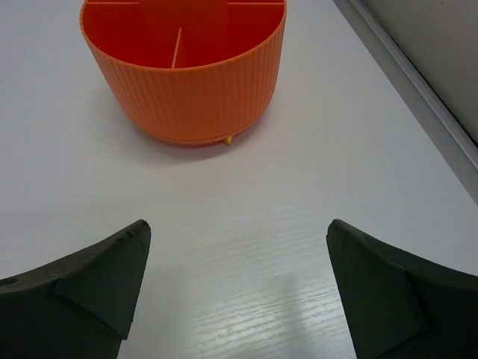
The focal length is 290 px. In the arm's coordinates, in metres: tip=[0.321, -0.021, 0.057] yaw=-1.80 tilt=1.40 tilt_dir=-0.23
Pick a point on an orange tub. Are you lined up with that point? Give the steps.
Orange tub: pixel (172, 93)
Where the gripper would land, going straight down: (242, 268)
Offset right in the picture ≈ -0.044 m
Offset up in the picture ≈ 0.096 m
Picture right, in the arm's axes = (cos(yaw), sin(yaw)) = (cos(-1.80), sin(-1.80)) = (-0.227, -0.974)
Picture up, in the arm's axes = (-sin(yaw), cos(yaw)) = (0.974, -0.227)
Move = offset right × picture right + offset up × picture up = -0.044 × (-0.227, -0.974) + 0.096 × (0.974, -0.227) = (0.103, 0.021) m
Target = tip + move = (0.321, -0.021) + (0.103, 0.021) = (0.424, 0.000) m
Distance to move = √(0.103² + 0.021²) = 0.105 m
Lined up (within 0.02 m)? 0.105 ≥ 0.02, so no
